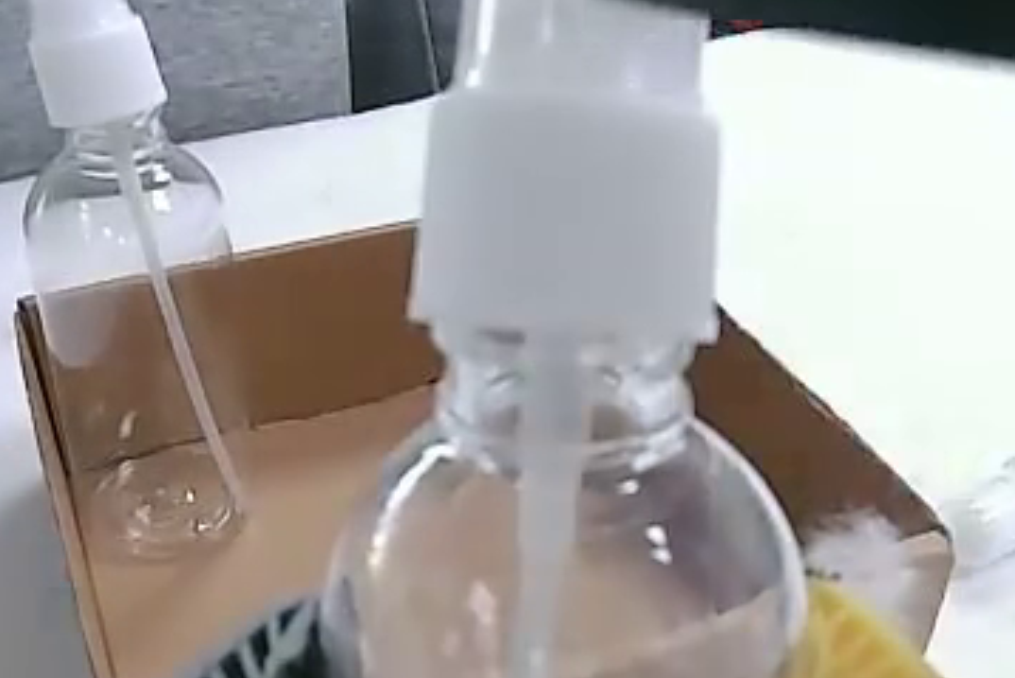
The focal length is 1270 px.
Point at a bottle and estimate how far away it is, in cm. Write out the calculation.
Position in the image: (129, 205)
Edge pixels: (27, 234), (223, 206)
Apparent size = sqrt((223 - 27)^2 + (234 - 206)^2) = 198 px
Actual size: about 4.0 cm
Depth = focal length * actual size / apparent size = 1270 * 4.0 / 198 = 25.7 cm
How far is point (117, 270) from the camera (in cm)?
26.3
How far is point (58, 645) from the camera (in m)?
0.284
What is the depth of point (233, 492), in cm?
31.3
